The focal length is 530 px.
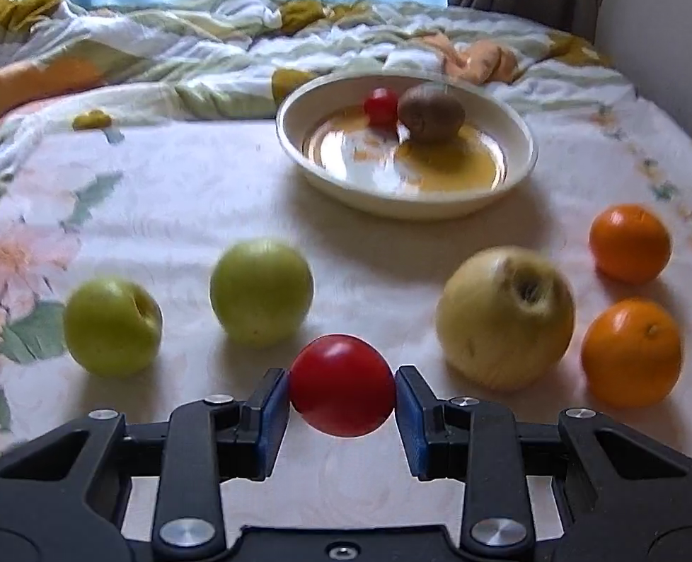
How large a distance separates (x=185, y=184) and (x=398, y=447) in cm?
24.1

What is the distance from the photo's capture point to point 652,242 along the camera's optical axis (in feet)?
0.949

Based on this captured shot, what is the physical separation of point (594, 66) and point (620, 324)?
3.306 ft

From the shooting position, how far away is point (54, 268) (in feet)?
0.988

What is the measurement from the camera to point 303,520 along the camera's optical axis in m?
0.207

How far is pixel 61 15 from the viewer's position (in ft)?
2.739

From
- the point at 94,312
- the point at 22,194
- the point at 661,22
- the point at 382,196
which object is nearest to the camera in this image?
the point at 94,312

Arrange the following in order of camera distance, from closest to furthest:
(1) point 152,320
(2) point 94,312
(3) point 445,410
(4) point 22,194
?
1. (3) point 445,410
2. (2) point 94,312
3. (1) point 152,320
4. (4) point 22,194

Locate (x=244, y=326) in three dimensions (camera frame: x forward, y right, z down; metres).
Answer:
(0.249, -0.048, 0.022)

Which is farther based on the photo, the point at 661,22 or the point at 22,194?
the point at 661,22

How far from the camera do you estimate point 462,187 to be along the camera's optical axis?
1.199 ft

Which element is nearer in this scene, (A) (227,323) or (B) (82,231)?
(A) (227,323)

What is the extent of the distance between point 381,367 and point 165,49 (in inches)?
36.65

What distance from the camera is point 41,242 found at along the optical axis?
31.7cm

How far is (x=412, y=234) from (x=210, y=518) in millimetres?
285

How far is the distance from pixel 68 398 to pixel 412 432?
0.201 metres

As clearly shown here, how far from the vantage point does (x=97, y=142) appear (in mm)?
408

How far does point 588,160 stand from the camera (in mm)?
417

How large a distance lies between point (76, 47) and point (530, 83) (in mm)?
850

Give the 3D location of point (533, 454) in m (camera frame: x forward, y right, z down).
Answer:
(0.095, 0.036, 0.034)

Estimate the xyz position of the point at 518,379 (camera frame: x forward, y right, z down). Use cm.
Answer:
(23.7, 8.1, 4.7)

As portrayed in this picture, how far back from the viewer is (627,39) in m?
1.128
